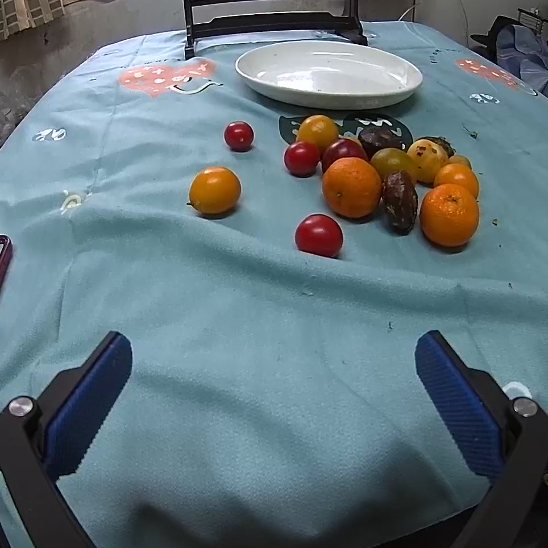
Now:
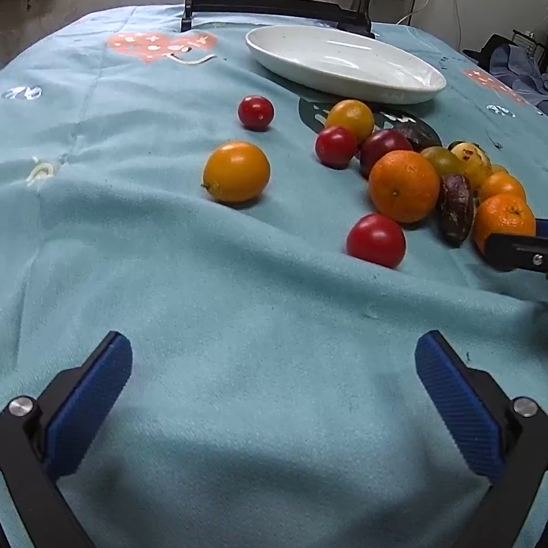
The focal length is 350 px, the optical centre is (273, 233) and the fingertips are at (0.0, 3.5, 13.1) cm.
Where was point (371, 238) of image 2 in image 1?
[312, 233]
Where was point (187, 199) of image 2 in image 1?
[176, 216]
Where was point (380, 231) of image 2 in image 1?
[319, 228]
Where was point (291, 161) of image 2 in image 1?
[266, 174]
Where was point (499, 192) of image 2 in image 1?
[446, 182]
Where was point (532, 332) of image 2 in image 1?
[457, 307]
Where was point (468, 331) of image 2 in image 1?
[391, 304]
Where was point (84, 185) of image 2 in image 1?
[103, 211]
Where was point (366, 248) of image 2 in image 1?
[308, 242]
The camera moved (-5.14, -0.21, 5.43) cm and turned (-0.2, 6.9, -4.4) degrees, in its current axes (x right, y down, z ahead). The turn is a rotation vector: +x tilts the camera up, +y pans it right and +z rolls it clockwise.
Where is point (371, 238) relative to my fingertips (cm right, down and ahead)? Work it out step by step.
Match in image 1: (312, 233)
Lens distortion: small
Without the rotation = (312, 233) rotated by (0.2, -6.9, 4.4) degrees = (270, 233)
Parallax in x = 270 - 371 = -101 px
Pixels from centre = 270 - 273 = -3 px
Depth = (focal length · move right - pixels from centre · move ahead) / parallax = (350 · (-5.14) - (-3) · 5.43) / (-101) = (-1799 - (-16.29)) / (-101) = -1782.71 / (-101) = 17.7 cm
Right of the camera ≈ 5.1 cm
Down from the camera ≈ 0.3 cm
From the fingertips = (right, down, depth) - fingertips = (5.1, 0.3, 17.7) - (0.0, 3.5, 13.1) = (5.1, -3.2, 4.6) cm
Between the fingers? no
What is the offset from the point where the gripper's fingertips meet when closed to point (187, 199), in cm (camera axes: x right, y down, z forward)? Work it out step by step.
Match in image 1: (176, 216)
Lens distortion: small
Without the rotation = (176, 216) rotated by (0.2, -6.9, 4.4) degrees = (131, 205)
Parallax in x = 131 - 187 = -56 px
Pixels from centre = 131 - 273 = -142 px
Depth = (focal length · move right - pixels from centre · move ahead) / parallax = (350 · (-5.14) - (-142) · 5.43) / (-56) = (-1799 - (-771.06)) / (-56) = -1027.94 / (-56) = 18.4 cm
Right of the camera = (x - centre x) · depth / focal length = (187 - 273) · 18.4 / 350 = -4.5 cm
Down from the camera = (y - centre y) · depth / focal length = (199 - 233) · 18.4 / 350 = -1.8 cm
From the fingertips = (right, down, depth) - fingertips = (-4.5, -1.8, 18.4) - (0.0, 3.5, 13.1) = (-4.5, -5.3, 5.3) cm
Between the fingers? no
